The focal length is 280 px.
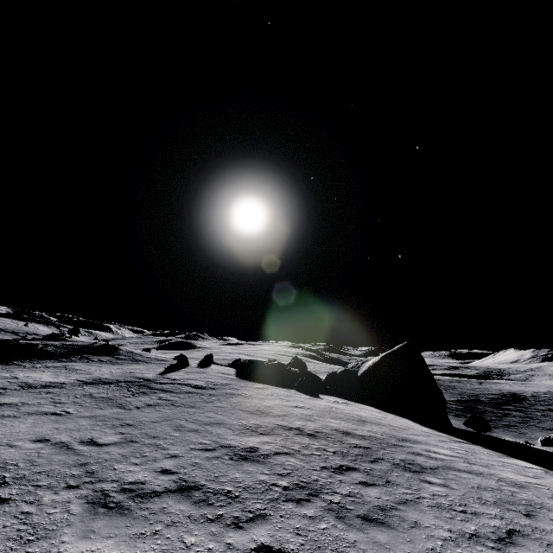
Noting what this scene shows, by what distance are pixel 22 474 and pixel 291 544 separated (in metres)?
7.31

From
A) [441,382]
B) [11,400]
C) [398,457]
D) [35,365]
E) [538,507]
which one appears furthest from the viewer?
[441,382]

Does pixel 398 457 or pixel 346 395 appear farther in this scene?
pixel 346 395

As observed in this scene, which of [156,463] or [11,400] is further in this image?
[11,400]

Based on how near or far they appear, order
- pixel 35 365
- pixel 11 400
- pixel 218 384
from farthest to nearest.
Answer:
pixel 35 365, pixel 218 384, pixel 11 400

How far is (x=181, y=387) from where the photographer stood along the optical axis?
2045 centimetres

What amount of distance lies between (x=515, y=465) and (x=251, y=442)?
11015 millimetres

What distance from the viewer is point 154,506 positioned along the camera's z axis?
20.9ft

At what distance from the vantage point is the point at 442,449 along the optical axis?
1235 centimetres

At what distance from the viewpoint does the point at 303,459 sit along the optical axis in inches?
377

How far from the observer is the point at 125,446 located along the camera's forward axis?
31.7 feet

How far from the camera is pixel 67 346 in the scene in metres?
35.4

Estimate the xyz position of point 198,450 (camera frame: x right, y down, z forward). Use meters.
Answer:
(-2.74, 6.09, 9.67)

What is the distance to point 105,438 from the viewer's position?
10.2 metres

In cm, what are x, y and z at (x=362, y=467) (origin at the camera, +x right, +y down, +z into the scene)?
(290, 642, 932)

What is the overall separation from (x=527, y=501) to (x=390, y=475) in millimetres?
3602

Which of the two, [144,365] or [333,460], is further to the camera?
[144,365]

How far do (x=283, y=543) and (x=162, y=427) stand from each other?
8.17 metres

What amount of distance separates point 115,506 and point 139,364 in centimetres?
2682

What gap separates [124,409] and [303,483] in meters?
10.5

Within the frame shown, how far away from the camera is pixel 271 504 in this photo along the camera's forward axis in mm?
6773

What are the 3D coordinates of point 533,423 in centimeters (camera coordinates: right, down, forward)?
(3710, 2126, 3991)

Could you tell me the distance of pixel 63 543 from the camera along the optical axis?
5102mm
